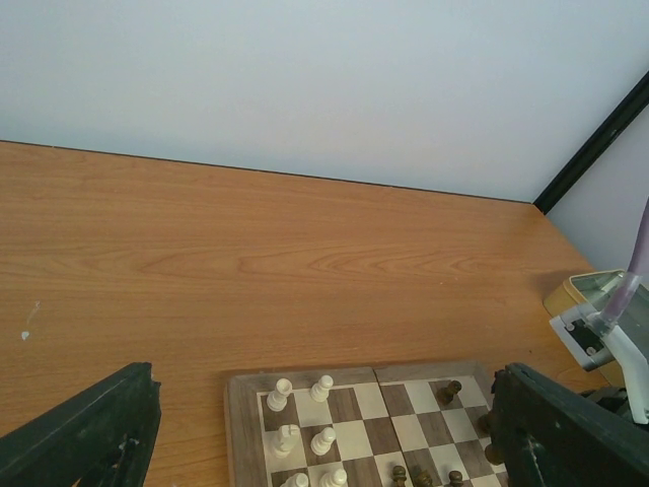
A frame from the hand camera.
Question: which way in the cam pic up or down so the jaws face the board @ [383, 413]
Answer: down

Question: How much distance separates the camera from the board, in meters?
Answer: 0.365 m

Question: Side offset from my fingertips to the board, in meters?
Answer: 0.054 m right

